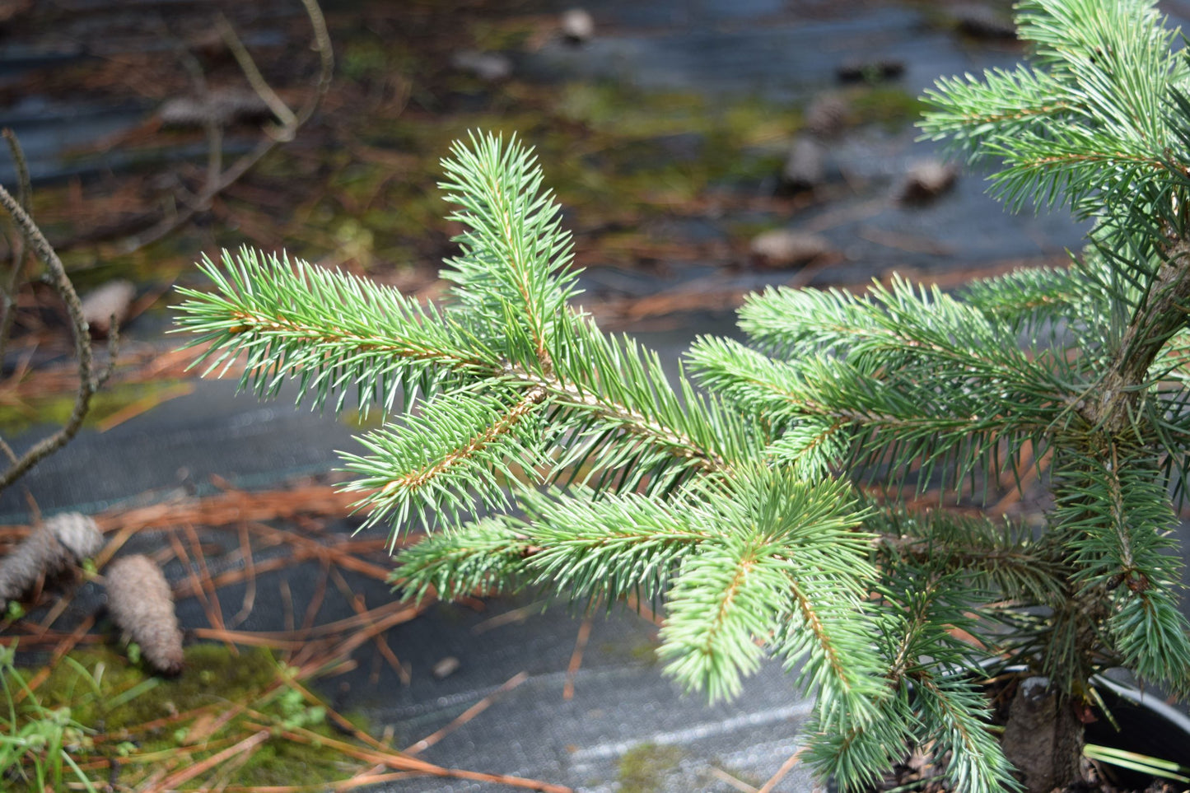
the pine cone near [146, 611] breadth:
3 cm
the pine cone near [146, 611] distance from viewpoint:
64 cm
